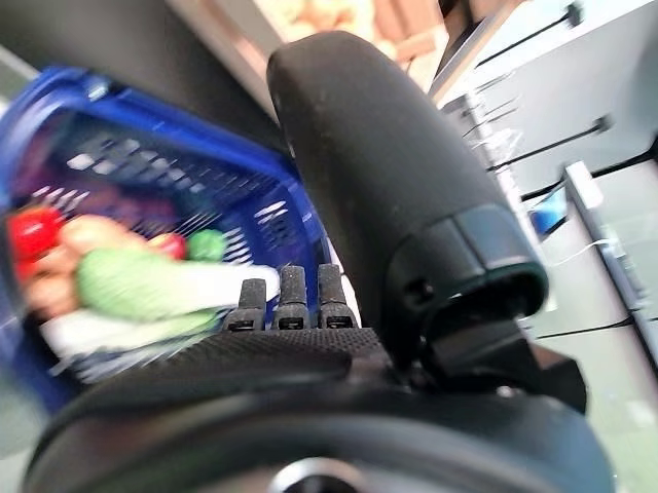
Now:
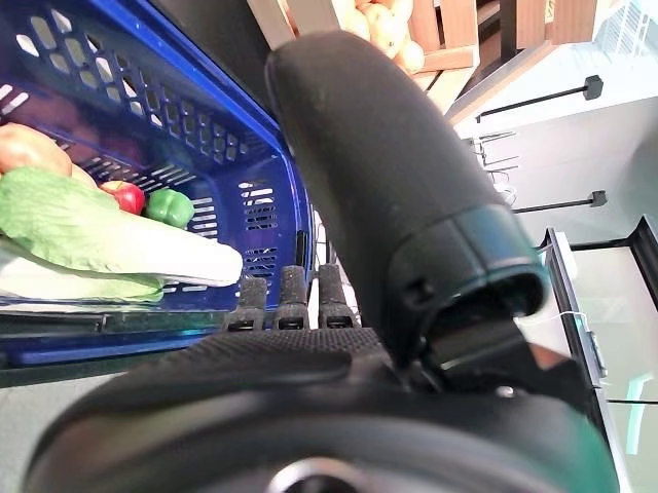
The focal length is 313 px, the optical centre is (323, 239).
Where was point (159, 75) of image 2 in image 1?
[180, 152]
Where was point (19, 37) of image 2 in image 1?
[74, 160]
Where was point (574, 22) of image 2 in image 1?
out of view
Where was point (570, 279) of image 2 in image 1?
[592, 210]
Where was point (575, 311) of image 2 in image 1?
[602, 240]
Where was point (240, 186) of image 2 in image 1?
[258, 214]
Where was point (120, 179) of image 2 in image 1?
[162, 232]
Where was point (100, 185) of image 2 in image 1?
[147, 242]
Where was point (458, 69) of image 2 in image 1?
[426, 53]
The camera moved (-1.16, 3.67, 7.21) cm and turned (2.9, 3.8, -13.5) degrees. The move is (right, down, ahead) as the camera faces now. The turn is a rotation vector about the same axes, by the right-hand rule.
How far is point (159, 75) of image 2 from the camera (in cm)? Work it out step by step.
Match in image 1: (180, 152)
Lens distortion: small
With the camera's turn undone = (180, 152) rotated by (-2.9, -3.8, 13.5) degrees = (180, 133)
Shift in y = 133 - 75 = 58 px
Pixels from centre = 133 - 239 = -106 px
Depth = (focal length * move down - pixels from centre * move ahead) / shift = (313 * 3.67 - (-106) * 7.21) / 58 = (1148.71 - (-764.26)) / 58 = 1912.97 / 58 = 33.0 cm
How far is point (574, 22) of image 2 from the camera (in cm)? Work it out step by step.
Match in image 1: out of view, so can't triangulate
Depth by eye: about 51.4 cm
